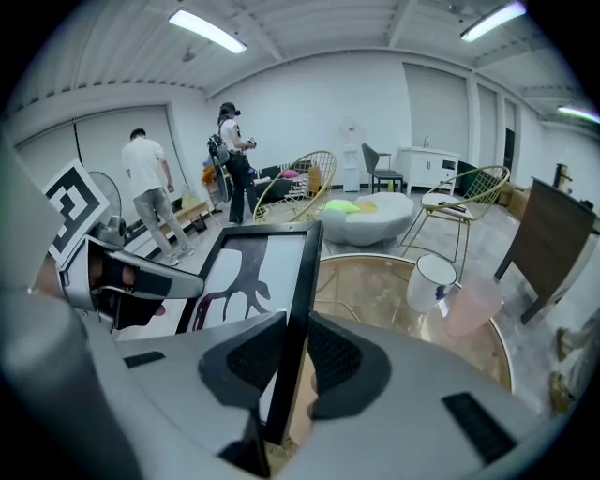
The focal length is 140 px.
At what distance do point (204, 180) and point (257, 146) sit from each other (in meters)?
1.28

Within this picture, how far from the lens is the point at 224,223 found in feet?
7.04

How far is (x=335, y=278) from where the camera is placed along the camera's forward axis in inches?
14.71

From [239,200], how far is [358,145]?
211.0 cm

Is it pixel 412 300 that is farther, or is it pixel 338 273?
pixel 338 273

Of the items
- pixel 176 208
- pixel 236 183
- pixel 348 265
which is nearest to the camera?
pixel 348 265

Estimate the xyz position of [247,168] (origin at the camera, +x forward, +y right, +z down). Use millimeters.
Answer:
(1562, -625, -928)

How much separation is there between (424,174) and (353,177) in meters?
1.20

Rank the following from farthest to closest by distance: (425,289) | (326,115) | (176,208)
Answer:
(176,208) → (326,115) → (425,289)

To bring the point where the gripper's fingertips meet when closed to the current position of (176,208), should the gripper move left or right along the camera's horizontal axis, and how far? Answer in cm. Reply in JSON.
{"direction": "left", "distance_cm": 237.0}

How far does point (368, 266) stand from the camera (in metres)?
0.36

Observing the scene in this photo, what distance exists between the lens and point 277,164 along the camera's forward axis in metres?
2.70

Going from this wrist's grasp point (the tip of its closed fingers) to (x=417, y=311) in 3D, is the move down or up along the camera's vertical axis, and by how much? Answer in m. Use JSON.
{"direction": "down", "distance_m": 0.080}

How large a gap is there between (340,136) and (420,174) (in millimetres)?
1513

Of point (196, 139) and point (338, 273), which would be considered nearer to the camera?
point (338, 273)

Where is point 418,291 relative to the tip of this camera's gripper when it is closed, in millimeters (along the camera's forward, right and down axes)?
(89, 214, 29)

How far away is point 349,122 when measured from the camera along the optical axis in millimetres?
1833

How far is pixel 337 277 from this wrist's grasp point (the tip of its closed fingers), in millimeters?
292

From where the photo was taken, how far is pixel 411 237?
105.9 centimetres

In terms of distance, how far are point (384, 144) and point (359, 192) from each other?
1.01 metres

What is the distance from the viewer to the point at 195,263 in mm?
1301

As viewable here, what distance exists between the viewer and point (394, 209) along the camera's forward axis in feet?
2.98

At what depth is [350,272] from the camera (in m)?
0.37

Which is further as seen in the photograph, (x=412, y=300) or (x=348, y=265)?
(x=348, y=265)

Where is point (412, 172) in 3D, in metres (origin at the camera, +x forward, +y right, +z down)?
(1.761, 1.826, -1.151)

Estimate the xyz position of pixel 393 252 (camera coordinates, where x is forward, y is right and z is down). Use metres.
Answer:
(0.964, 0.721, 0.068)

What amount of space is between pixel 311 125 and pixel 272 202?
162.9cm
